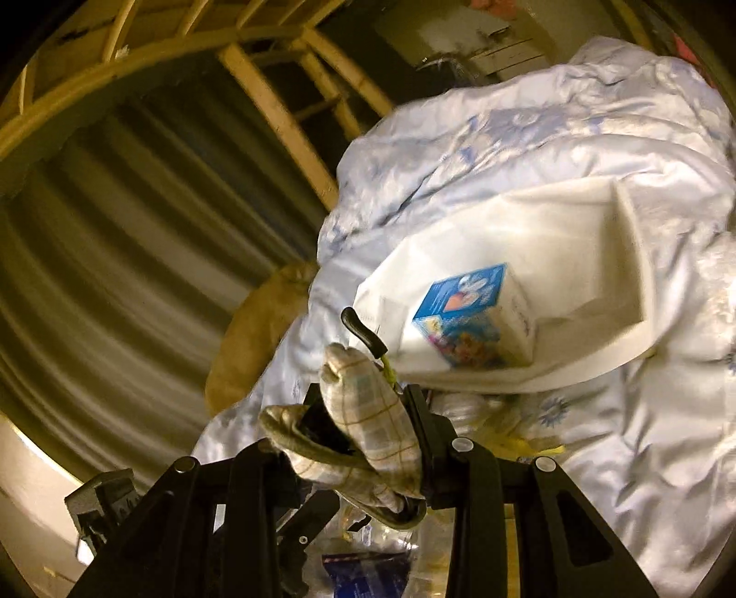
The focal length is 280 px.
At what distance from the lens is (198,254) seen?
3.396 ft

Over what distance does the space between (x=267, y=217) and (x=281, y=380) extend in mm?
1161

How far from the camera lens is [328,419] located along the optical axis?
0.285 feet

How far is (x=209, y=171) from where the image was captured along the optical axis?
1.109m

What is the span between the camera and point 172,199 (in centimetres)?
95.4

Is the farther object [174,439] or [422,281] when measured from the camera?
[174,439]

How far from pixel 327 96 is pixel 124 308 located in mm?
1096

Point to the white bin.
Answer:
(598, 257)

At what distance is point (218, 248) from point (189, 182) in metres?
0.376

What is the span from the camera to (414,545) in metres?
0.166

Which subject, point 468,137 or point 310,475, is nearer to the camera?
point 310,475

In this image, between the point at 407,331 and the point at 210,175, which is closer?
the point at 407,331

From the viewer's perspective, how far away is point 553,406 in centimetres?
18.7

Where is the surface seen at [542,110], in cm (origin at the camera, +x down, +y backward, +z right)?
(-33.8, -29.0, 28.8)

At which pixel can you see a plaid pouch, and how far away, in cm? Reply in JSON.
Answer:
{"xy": [368, 428], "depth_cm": 7.9}

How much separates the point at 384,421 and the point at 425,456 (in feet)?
0.054

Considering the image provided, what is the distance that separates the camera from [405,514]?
8.1 cm

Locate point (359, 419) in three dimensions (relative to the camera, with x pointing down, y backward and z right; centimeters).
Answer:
(2.9, -8.0, -0.1)

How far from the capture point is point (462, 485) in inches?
2.56
